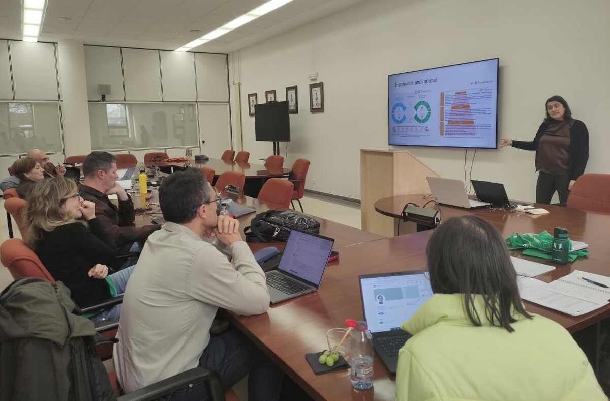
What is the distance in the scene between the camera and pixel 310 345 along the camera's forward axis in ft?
4.54

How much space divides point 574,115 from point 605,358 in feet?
9.92

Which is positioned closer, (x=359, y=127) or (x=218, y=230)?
(x=218, y=230)

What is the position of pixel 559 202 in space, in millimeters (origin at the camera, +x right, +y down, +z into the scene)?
(2585, 23, 4527)

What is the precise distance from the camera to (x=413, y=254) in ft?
7.20

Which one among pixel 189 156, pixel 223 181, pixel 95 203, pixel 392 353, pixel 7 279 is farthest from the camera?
pixel 189 156

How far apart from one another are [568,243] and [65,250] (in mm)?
2356

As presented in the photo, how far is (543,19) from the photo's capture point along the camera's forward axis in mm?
4449

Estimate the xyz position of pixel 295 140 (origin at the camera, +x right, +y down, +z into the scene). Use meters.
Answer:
(-0.19, -1.19, 8.83)

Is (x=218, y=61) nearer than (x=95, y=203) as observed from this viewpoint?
No

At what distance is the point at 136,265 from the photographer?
5.39 ft

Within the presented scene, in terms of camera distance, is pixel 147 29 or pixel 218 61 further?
pixel 218 61

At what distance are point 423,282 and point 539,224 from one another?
1.61 meters

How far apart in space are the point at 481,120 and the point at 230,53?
7660mm

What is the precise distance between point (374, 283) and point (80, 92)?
936cm

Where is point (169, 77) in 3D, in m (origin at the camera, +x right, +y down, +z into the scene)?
(-3.19, -2.89, 10.48)

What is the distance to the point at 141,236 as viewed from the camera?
111 inches

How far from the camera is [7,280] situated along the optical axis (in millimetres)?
4043

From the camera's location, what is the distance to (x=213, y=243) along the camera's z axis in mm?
2072

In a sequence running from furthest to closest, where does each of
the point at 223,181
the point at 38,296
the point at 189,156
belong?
the point at 189,156 > the point at 223,181 > the point at 38,296

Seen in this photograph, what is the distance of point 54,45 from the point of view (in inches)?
359

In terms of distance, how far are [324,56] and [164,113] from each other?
4.68 m

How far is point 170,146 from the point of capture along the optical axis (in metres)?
10.7
